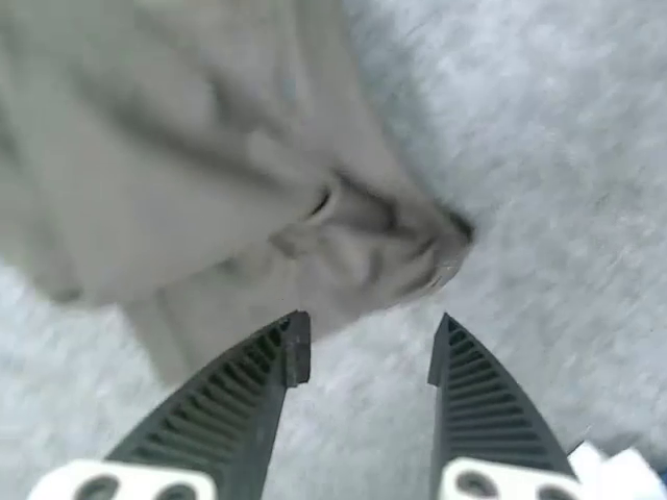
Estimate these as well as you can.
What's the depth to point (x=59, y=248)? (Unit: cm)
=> 21.6 cm.
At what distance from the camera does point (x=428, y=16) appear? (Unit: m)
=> Point (x=428, y=16) sits about 0.197 m away.
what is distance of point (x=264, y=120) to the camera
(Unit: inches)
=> It's 8.1 in away.
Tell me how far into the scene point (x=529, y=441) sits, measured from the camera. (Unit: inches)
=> Maybe 3.3 in.
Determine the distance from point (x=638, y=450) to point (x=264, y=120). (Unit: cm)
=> About 27.5 cm, straight-line.
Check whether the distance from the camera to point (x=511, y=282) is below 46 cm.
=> yes
